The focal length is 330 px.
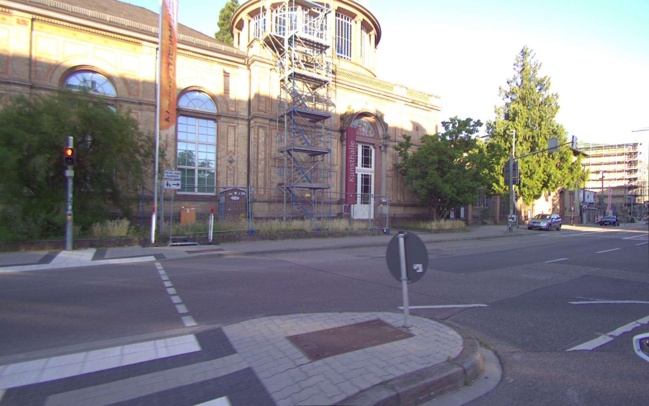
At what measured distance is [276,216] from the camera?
699 inches

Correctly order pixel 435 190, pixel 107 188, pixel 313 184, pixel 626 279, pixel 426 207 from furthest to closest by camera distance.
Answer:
pixel 426 207 → pixel 435 190 → pixel 313 184 → pixel 107 188 → pixel 626 279

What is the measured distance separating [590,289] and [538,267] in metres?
2.50

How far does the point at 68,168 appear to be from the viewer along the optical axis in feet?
34.6

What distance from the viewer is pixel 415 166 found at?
872 inches

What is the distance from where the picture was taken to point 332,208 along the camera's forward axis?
22.4m

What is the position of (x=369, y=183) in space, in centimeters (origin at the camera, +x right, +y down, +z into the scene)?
(316, -156, 2465)

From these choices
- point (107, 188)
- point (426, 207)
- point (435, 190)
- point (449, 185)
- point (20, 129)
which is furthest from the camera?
point (426, 207)

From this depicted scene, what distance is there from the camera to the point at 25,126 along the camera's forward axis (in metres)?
11.0

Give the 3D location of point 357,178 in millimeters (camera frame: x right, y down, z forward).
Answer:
(2158, -1847, 23944)

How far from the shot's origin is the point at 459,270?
8275 millimetres

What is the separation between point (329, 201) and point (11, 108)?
50.9 feet

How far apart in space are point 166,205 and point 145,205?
3.22 feet

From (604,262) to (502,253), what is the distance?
2783 millimetres

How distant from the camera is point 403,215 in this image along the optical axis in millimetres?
25735

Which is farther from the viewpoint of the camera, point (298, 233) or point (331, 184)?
point (331, 184)

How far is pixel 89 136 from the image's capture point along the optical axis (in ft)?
42.1

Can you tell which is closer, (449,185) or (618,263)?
(618,263)

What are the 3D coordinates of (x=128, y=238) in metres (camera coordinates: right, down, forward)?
(-7.08, 1.12, 11.87)

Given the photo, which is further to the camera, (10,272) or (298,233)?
(298,233)

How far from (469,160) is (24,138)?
22730 mm

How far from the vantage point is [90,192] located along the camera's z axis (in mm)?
12865

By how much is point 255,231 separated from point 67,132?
7378 mm
